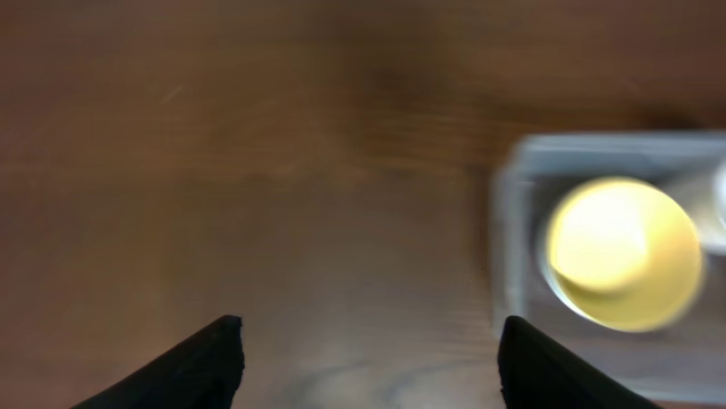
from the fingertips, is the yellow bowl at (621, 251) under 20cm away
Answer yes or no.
No.
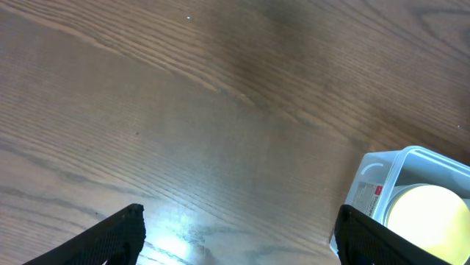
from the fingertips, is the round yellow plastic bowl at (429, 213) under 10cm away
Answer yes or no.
No.
